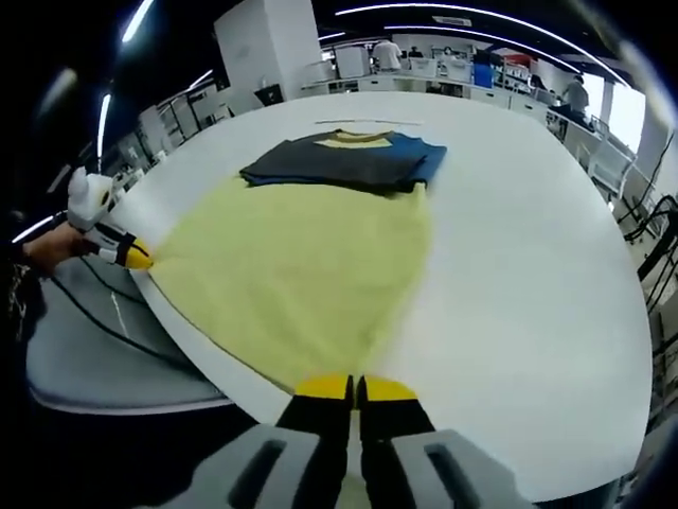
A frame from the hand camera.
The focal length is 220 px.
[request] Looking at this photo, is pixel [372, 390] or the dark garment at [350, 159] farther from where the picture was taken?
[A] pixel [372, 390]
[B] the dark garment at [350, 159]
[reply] B
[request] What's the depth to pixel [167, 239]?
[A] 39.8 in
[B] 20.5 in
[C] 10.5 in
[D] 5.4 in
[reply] C
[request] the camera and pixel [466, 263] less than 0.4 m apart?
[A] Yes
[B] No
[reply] A
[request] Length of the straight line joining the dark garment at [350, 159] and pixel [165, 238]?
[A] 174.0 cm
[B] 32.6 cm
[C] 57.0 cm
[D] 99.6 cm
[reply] B
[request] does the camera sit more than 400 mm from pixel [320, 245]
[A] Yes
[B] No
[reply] B
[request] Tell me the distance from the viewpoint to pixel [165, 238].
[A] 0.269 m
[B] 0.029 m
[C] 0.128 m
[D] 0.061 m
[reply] A
